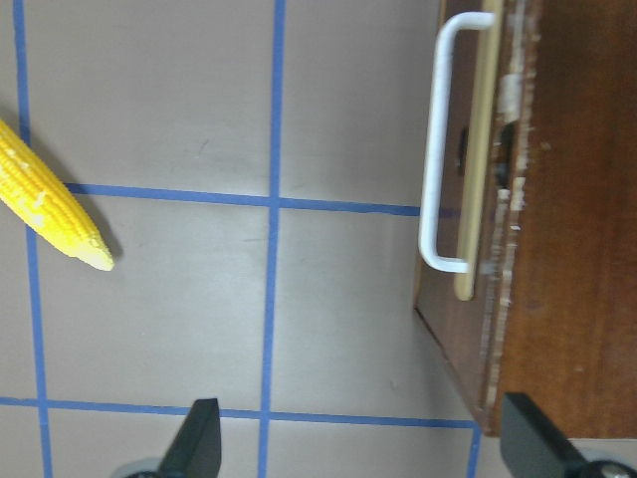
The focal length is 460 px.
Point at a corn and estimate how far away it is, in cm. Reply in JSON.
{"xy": [32, 191], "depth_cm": 41.4}
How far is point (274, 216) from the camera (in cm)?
46.7
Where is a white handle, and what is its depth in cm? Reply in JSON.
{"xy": [470, 20], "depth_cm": 28.4}
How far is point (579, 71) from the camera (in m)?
0.24
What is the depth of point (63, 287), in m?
0.48
